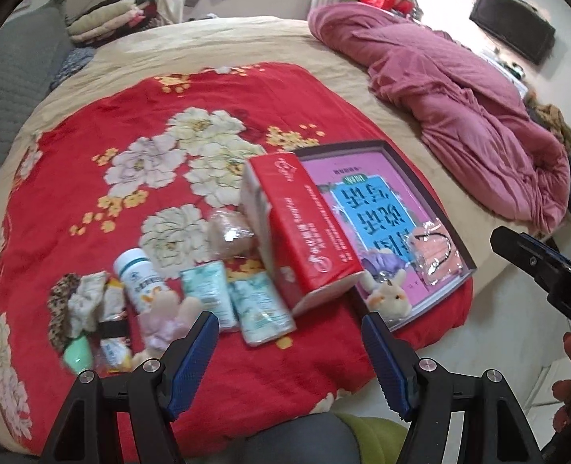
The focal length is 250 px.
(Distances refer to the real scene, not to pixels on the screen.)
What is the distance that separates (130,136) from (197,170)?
0.690 ft

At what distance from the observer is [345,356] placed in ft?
0.82

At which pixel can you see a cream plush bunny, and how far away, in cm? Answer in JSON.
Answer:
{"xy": [391, 297], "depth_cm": 26.6}

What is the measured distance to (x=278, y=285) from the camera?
10.46 inches

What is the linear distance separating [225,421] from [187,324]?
11.4 cm

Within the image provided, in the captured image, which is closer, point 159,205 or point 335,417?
point 335,417

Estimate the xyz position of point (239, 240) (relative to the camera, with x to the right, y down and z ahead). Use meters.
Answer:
(-0.054, 0.010, 0.286)

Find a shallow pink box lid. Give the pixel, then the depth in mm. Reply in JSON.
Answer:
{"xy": [403, 193], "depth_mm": 411}

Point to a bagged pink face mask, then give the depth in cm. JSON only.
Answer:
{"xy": [434, 253], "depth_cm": 33.1}

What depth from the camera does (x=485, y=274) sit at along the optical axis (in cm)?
38.6

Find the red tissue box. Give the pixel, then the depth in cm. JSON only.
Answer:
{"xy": [303, 233], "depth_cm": 24.3}

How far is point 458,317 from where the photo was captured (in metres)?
0.32

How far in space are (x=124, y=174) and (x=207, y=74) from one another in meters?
0.38

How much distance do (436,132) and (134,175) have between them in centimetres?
65.7

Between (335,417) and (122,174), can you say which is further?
(122,174)

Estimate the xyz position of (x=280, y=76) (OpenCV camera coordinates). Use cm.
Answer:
(-1.7, -43.6, 59.2)

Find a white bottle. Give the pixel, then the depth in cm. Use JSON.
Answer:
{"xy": [140, 281], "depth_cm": 23.6}

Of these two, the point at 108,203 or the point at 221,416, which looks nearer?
the point at 221,416

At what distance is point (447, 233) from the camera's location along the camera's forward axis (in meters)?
0.35

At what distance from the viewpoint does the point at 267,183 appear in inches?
10.60

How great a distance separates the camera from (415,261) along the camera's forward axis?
335mm

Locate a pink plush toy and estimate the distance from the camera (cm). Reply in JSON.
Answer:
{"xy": [167, 317], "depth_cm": 19.2}

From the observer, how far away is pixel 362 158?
44.0cm
